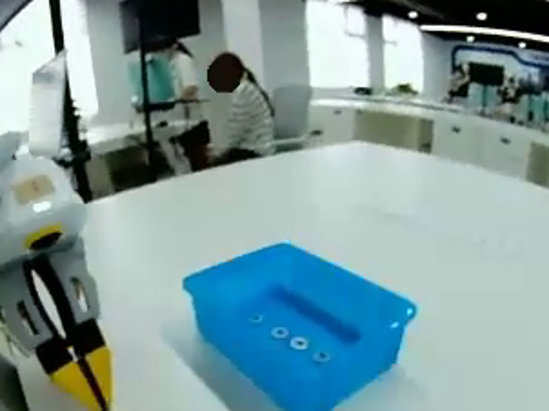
The range from the camera to the washers at 297,340 is 12.3 in.
The segment joining the point at 289,6 and the point at 129,351 has a length of 177.4 in.
The Euclidean distance from the washers at 297,340 to the point at 488,315 measures 8.2 in.
Of the point at 289,6 and the point at 129,351, the one sitting further away is the point at 289,6.
The point at 488,315 lies at roughly 13.6 in from the camera.
A string stretched from the point at 369,88 to the point at 117,250 would measure 234.3 in.
